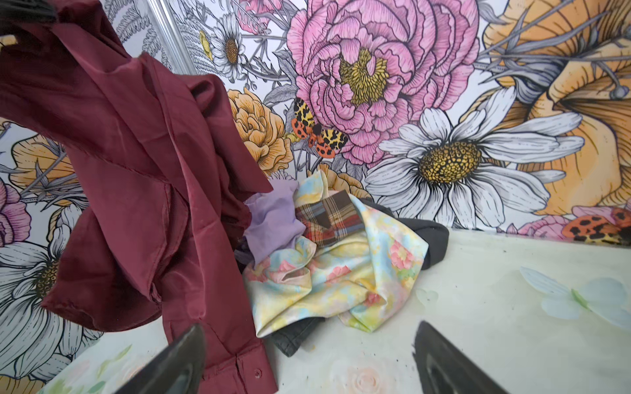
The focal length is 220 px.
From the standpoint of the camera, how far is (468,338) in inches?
11.58

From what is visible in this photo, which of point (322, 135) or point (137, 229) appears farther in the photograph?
point (322, 135)

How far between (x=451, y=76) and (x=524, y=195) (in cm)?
23.8

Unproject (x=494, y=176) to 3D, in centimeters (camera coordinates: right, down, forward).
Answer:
(32.6, -3.4, 41.3)

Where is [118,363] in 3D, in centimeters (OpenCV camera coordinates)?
(-36.4, 28.7, 38.3)

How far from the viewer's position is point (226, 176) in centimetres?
25.9

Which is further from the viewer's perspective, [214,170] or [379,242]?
[379,242]

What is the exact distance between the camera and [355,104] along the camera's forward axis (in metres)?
0.475

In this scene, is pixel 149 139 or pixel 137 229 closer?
pixel 149 139

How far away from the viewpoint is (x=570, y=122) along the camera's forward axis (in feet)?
1.107

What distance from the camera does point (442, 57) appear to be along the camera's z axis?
1.224 feet

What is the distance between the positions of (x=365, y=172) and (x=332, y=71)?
21.7cm

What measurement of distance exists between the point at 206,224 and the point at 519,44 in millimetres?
469

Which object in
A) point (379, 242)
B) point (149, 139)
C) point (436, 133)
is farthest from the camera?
point (436, 133)

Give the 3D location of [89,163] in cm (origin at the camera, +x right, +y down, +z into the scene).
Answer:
(-23.2, -3.2, 22.1)

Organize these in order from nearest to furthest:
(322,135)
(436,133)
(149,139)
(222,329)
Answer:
(149,139) < (222,329) < (436,133) < (322,135)

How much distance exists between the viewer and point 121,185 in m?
0.231

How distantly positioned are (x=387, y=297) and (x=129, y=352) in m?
0.486

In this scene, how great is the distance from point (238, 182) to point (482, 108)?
40.3 cm

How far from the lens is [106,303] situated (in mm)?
256

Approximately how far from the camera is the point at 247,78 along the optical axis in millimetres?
571

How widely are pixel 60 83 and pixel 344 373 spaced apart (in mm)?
429

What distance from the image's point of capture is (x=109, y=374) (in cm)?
36.9
